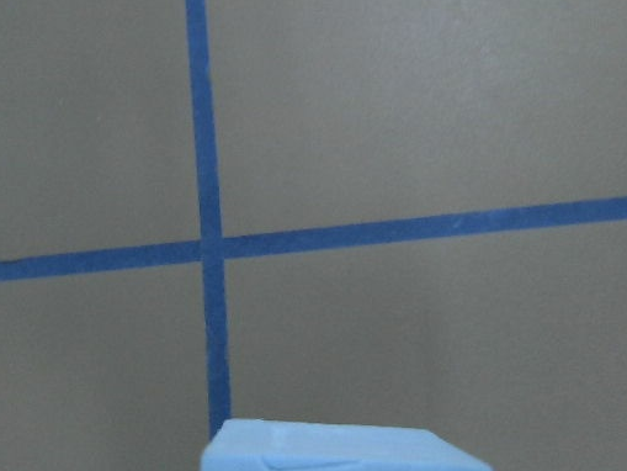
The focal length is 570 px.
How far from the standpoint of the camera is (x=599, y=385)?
245 millimetres

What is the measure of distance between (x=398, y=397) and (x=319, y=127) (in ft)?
0.414

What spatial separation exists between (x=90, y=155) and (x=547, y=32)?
0.225 m

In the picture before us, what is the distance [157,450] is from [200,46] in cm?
18.9

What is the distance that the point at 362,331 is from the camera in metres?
0.251

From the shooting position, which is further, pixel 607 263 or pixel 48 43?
pixel 48 43

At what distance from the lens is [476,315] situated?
0.251 metres

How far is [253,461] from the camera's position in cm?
11.0

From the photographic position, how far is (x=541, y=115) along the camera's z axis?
0.266 metres

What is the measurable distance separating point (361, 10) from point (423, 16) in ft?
0.097

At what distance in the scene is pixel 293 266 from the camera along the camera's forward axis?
0.257 meters

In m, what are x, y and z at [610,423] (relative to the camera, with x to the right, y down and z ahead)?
(0.122, 0.077, 0.242)

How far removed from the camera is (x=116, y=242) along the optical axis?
0.856 ft

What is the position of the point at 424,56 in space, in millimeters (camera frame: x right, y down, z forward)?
(53, -85, 272)

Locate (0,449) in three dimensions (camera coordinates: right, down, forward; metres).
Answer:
(-0.139, 0.095, 0.247)

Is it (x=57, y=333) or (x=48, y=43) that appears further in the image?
(x=48, y=43)

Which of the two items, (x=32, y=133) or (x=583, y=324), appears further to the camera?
(x=32, y=133)

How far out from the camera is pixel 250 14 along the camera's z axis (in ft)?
0.911

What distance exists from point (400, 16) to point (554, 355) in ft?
0.557

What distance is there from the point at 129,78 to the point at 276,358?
15.2 centimetres

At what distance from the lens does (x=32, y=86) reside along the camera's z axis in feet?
0.898
